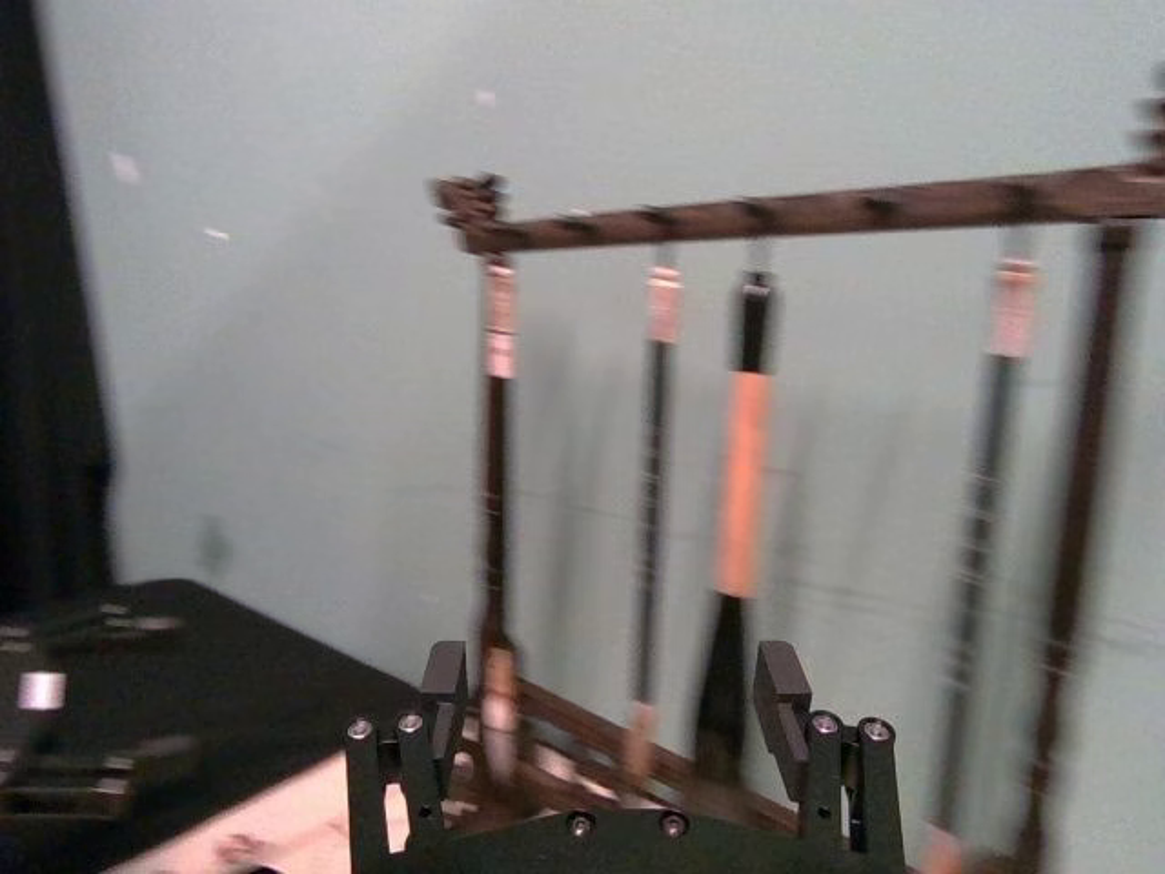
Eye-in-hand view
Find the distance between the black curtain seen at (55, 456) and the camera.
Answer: 32.2 inches
